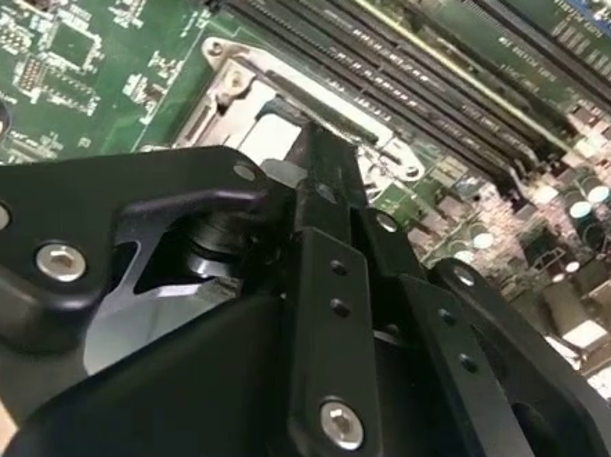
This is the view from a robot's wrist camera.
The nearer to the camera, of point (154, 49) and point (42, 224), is point (42, 224).
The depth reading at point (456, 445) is 7.3cm.
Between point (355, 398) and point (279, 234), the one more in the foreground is point (355, 398).
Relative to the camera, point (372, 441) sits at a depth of 6.6cm.
